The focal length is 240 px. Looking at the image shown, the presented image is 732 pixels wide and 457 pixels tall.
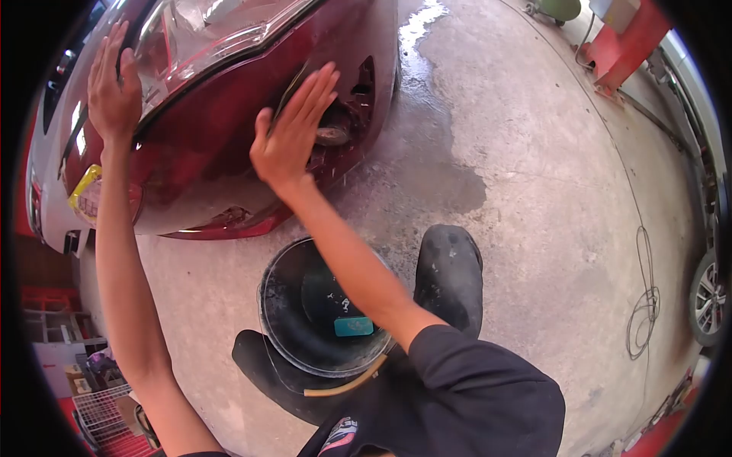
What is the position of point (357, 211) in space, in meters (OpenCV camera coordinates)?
(-0.052, -0.075, 0.824)

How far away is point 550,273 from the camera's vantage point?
27.03 inches

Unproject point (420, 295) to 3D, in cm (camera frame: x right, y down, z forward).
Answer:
(10.1, 13.0, 47.7)

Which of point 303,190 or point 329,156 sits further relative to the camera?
point 329,156

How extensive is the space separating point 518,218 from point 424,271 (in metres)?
0.509

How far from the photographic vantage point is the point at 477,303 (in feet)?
1.440

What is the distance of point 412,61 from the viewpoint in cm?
86.6

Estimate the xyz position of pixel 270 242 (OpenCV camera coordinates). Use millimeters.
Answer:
(-382, 35, 825)

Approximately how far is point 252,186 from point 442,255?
1.442ft

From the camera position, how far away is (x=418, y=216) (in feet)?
2.572

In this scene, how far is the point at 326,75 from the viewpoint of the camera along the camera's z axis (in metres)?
0.255

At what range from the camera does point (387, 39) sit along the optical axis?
34.1 cm

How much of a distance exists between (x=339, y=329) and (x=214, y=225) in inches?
19.95

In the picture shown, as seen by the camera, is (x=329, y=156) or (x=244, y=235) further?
(x=244, y=235)

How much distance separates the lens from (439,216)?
0.777 metres

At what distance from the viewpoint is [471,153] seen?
790mm

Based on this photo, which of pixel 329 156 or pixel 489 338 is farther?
pixel 489 338

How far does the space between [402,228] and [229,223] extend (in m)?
0.555

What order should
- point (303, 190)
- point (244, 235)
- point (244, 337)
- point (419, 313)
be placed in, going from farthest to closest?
point (244, 235) → point (244, 337) → point (303, 190) → point (419, 313)

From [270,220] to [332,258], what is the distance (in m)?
0.326

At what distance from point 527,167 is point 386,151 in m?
0.571

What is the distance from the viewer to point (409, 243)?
766mm

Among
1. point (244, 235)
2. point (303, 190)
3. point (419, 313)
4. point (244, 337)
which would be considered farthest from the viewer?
point (244, 235)
